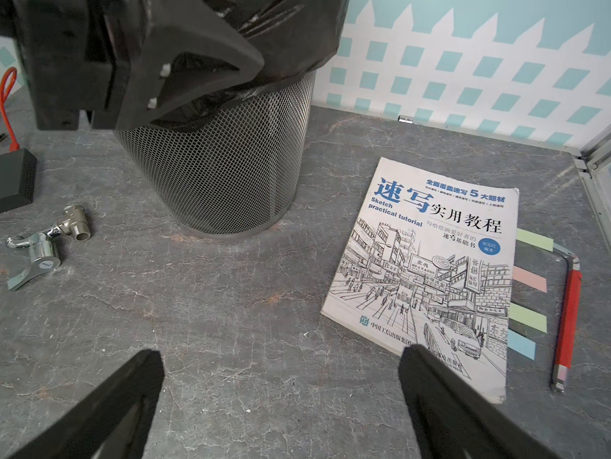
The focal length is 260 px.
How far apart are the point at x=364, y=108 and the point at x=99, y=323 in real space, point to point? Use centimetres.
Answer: 56.2
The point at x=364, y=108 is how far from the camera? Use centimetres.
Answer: 53.8
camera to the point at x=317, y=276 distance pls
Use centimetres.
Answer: 35.1
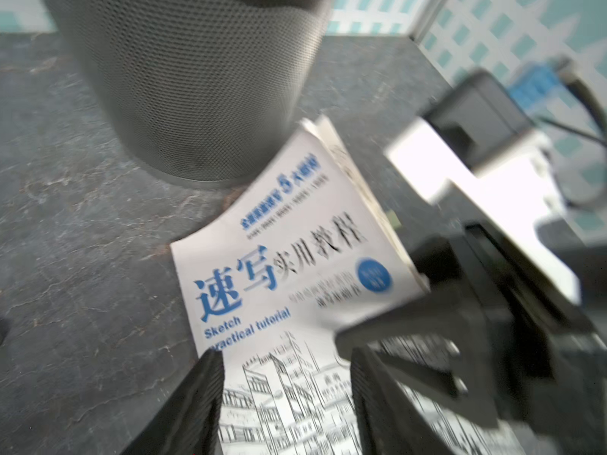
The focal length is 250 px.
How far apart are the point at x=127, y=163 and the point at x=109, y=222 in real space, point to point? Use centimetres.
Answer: 7.1
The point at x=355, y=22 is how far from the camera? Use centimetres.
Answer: 54.6
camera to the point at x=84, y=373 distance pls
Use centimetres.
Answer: 18.5
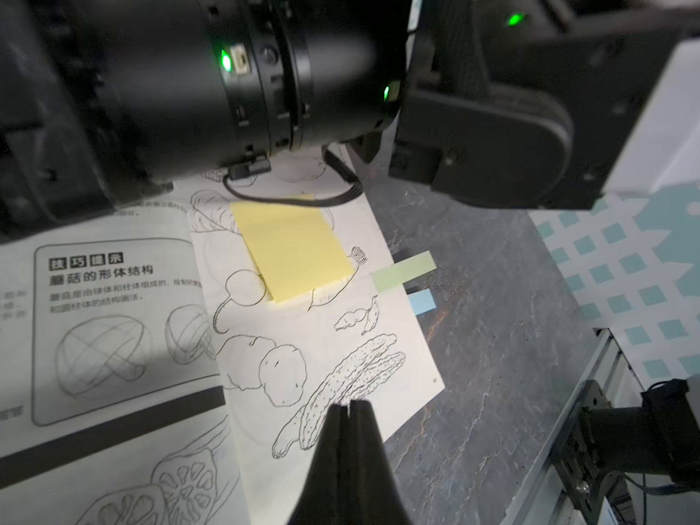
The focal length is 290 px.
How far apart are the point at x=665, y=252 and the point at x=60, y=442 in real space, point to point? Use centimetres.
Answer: 77.4
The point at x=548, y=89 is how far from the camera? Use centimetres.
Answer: 8.5
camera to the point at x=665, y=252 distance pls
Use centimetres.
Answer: 51.5
